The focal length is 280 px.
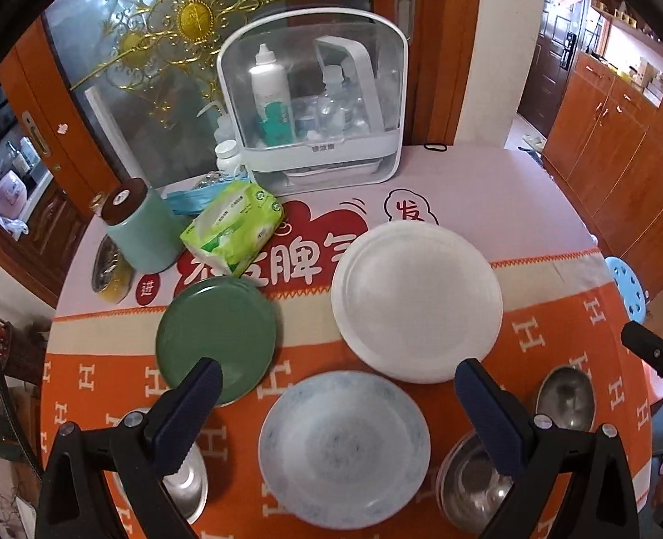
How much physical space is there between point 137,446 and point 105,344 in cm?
44.4

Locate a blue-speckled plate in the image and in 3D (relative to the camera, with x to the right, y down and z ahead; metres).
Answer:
(344,442), at (0.014, 0.191, 0.267)

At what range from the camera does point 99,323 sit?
1.190 ft

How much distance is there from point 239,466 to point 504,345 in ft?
1.227

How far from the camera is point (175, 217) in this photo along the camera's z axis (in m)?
0.412

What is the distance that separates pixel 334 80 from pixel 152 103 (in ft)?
1.250

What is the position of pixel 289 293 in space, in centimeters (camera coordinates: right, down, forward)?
(-5.7, 3.2, 37.5)

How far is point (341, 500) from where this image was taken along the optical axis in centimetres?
22.7

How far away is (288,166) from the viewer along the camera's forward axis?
0.397 m

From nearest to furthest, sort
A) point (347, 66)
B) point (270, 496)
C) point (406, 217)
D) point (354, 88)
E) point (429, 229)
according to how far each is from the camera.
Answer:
point (270, 496) → point (347, 66) → point (354, 88) → point (429, 229) → point (406, 217)

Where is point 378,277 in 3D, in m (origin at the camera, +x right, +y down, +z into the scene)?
(0.063, 0.011, 0.378)

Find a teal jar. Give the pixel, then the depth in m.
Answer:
(138, 228), 0.330 m

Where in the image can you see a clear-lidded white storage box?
(315,97)

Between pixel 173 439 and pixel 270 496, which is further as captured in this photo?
pixel 270 496

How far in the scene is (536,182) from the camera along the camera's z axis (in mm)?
477

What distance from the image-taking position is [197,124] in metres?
0.468

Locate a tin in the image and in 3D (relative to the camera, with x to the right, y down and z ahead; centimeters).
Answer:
(111,269), at (-37.1, -0.5, 36.3)

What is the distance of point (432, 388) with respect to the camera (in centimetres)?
29.8

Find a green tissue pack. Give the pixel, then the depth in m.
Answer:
(233, 228), 0.363 m

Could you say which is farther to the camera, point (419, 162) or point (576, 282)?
point (419, 162)

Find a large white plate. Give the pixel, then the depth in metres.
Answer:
(417, 301), 0.358 metres

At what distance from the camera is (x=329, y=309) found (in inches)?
14.18

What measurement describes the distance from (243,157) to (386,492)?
1.579ft
